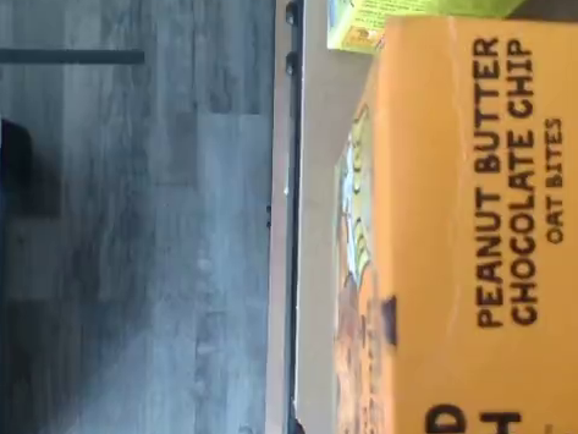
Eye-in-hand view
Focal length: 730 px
### Give the depth of the point at (214, 401) relative to the camera. Answer in a sentence.
From where the picture was taken, the point at (214, 401) is about 97.1 cm away.

### In the actual world, the point at (320, 424) is how far from the point at (36, 232)? Answer in a sentence.
distance from the point at (320, 424) to the point at (36, 232) is roughly 80.1 cm

### How far off is the point at (36, 232) from whoever took this picture? Answer in a sentence.
As far as I can tell, the point at (36, 232) is 98.6 cm from the camera.

### I'm trying to figure out if the point at (241, 345) or the point at (320, 424) is closer to the camera. Which? Answer in a sentence.
Out of the point at (241, 345) and the point at (320, 424), closest to the camera is the point at (320, 424).

### Report the depth value at the point at (23, 164). Answer in a sentence.
The range from the camera to the point at (23, 164) is 95.2 cm.

### what is distance of the point at (54, 146) to the camera
Tell me briefly.
The point at (54, 146) is at a depth of 99.9 cm.

### Kindly provide the distance between the point at (241, 345) and the point at (54, 146). Answer in a sentence.
The Euclidean distance from the point at (241, 345) to the point at (54, 146) measures 35.9 cm.

### is the camera less than 50 cm away from the point at (225, 7)
Nope

